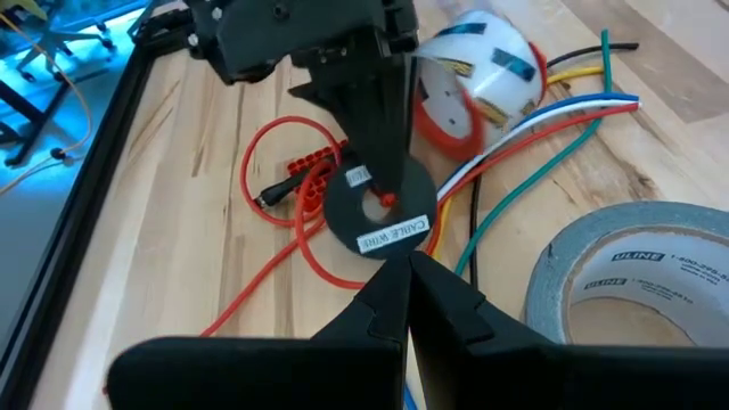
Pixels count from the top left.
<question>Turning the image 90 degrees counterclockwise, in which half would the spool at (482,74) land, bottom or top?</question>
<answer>top</answer>
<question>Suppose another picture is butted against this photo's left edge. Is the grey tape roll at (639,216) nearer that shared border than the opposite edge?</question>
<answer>no</answer>
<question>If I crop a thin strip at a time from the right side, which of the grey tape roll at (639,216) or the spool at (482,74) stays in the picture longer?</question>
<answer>the spool</answer>
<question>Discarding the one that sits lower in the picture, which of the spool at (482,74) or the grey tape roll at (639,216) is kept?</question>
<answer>the spool</answer>
